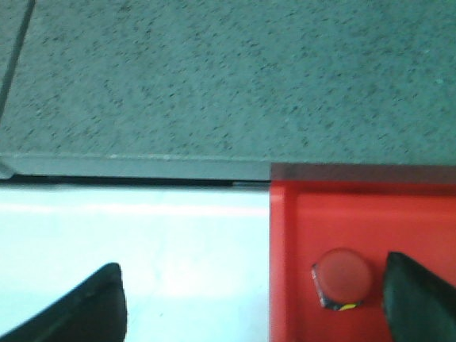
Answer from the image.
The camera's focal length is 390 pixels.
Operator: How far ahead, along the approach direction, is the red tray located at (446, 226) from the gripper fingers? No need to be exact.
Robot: 8 inches
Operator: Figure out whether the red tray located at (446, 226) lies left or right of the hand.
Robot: Right
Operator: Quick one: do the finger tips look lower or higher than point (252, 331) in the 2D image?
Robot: Higher
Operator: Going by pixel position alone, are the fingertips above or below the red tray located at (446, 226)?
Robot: Below
